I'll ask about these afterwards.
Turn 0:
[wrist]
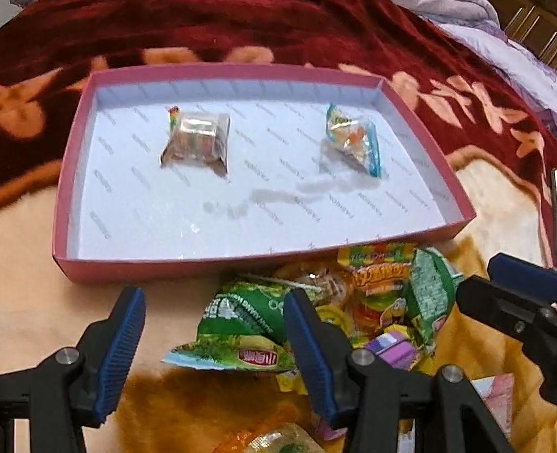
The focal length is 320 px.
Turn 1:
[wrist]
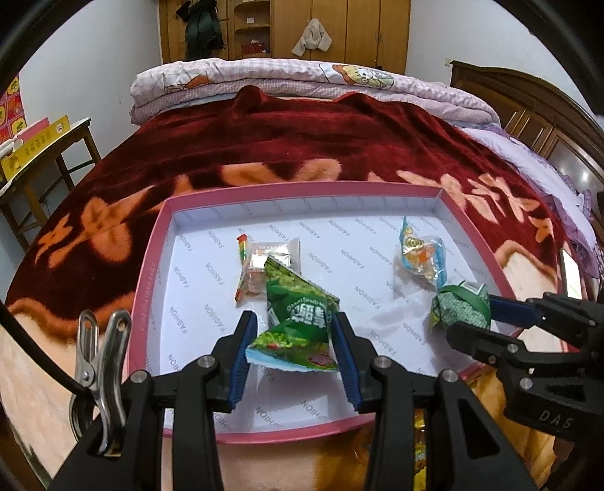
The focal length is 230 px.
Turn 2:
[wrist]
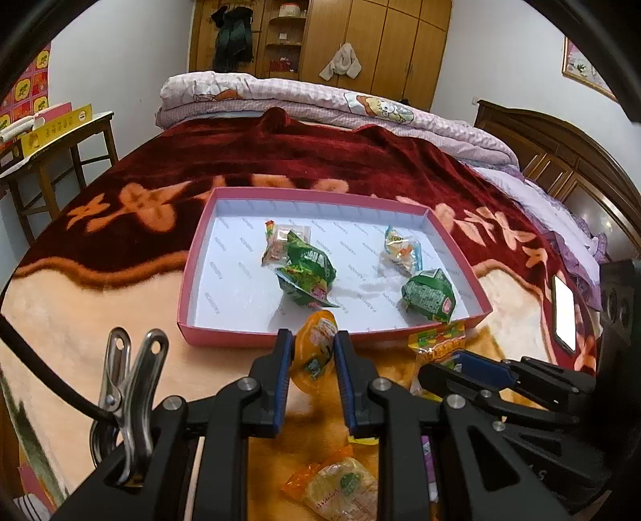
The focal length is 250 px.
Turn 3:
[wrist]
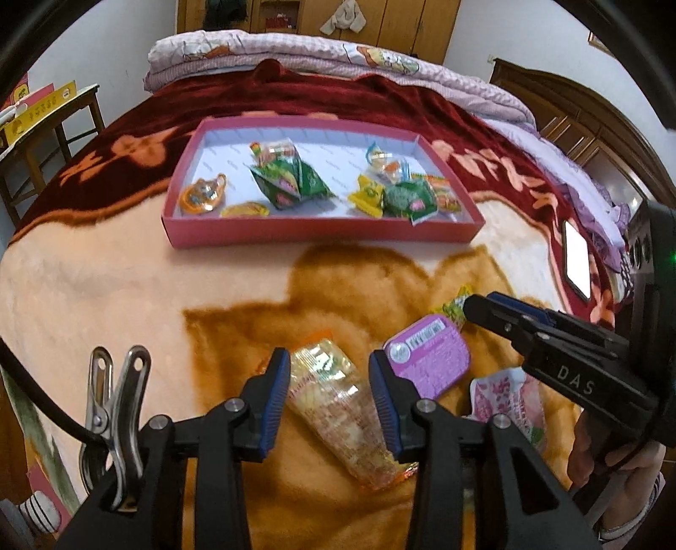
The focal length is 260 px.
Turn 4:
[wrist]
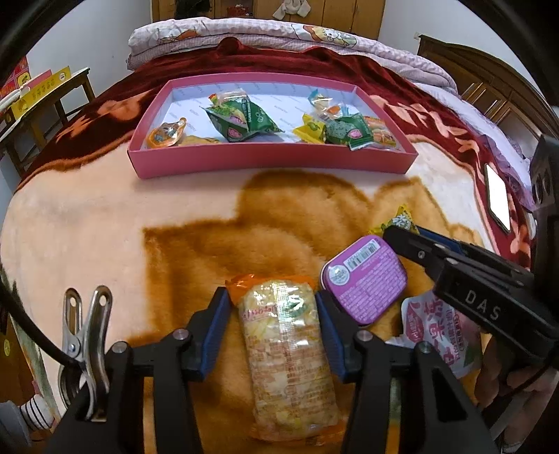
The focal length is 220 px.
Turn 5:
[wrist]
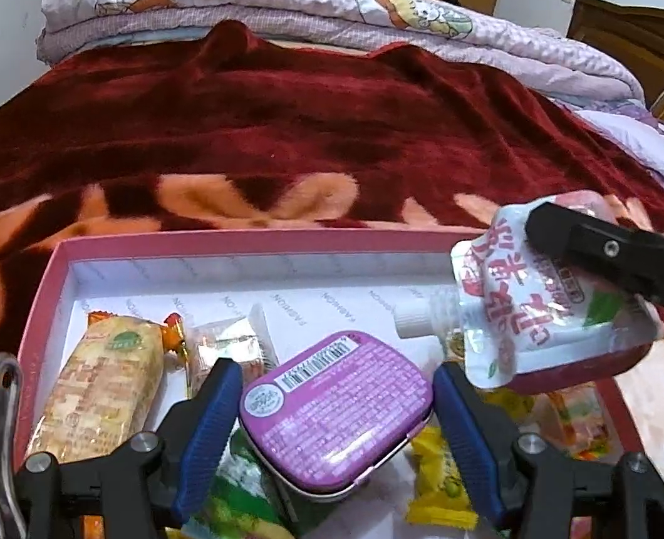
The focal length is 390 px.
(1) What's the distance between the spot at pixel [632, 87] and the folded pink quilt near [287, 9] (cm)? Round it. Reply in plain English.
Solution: Straight line: 122 centimeters.
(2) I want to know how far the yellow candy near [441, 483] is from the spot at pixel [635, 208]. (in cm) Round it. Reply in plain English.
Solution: About 51 centimeters, straight-line.
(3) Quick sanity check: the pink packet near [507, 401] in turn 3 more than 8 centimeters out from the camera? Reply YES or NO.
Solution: YES
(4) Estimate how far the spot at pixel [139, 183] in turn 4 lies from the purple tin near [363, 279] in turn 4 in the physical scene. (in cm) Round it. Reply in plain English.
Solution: They're about 19 centimeters apart.
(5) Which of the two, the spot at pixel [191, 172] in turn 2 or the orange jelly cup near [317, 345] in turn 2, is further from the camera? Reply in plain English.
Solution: Probably the spot at pixel [191, 172] in turn 2.
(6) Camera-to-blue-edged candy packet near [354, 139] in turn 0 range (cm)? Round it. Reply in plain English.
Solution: It's about 25 centimeters away.
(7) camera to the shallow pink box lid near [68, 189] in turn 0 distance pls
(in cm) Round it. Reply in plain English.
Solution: The shallow pink box lid near [68, 189] in turn 0 sits about 15 centimeters away.
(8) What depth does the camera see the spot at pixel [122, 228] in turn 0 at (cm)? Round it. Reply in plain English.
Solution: That's 17 centimeters.
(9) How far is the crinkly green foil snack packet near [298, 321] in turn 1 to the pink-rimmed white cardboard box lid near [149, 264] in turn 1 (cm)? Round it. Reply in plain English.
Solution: Approximately 11 centimeters.
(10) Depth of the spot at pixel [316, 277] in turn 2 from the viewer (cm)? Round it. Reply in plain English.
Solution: Maybe 18 centimeters.
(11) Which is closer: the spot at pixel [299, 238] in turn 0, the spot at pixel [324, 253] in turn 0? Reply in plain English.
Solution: Pretty sure it's the spot at pixel [324, 253] in turn 0.
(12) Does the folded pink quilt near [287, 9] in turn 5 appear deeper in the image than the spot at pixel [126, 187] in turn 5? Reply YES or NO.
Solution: YES
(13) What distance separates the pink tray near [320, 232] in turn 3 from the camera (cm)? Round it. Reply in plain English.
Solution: Looks like 19 centimeters.
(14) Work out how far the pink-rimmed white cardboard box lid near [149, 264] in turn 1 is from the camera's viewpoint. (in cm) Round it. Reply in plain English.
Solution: 14 centimeters or so.
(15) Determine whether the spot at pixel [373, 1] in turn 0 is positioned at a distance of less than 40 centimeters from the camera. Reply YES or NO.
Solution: NO
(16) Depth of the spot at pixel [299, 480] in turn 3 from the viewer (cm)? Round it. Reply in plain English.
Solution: It's about 11 centimeters away.
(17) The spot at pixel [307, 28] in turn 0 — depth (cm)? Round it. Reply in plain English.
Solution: 46 centimeters.
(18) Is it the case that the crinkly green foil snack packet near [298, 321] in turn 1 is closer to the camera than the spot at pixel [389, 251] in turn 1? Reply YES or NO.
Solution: YES
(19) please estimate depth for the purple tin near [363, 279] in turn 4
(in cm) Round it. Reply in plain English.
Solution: Roughly 12 centimeters.
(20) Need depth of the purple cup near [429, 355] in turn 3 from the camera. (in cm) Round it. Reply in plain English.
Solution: That's 15 centimeters.
